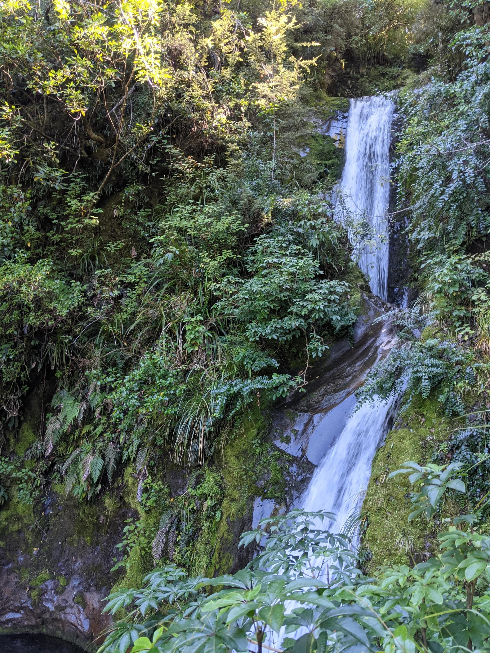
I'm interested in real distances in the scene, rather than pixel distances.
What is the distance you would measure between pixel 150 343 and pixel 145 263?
1547 millimetres

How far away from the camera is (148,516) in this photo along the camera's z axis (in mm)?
5012

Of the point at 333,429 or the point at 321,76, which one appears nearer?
the point at 333,429

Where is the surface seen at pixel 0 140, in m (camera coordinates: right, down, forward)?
(-3.39, -2.58, 5.79)

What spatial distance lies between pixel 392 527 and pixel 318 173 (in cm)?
664

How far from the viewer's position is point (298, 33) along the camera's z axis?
10.1m

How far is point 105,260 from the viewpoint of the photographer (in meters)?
7.27

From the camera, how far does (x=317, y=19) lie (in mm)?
10047

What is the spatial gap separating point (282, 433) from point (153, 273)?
3481 millimetres

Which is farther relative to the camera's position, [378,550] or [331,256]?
[331,256]

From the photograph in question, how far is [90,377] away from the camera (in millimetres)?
6051

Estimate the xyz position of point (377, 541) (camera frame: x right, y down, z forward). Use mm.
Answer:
(971, 1573, 3055)

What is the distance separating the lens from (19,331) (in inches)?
259

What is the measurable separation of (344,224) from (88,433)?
500 centimetres

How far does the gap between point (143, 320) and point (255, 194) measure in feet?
8.68

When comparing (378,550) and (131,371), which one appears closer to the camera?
(378,550)

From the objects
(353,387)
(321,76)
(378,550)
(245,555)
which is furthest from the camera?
(321,76)

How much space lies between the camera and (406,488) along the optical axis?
125 inches

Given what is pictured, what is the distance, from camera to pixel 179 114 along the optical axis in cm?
759

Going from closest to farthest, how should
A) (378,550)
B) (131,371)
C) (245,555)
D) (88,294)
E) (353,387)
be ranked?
(378,550), (245,555), (353,387), (131,371), (88,294)

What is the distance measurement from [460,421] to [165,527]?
10.9ft

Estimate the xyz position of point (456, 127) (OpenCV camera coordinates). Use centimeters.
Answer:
(232, -219, 459)

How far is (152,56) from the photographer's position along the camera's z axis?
19.7 feet
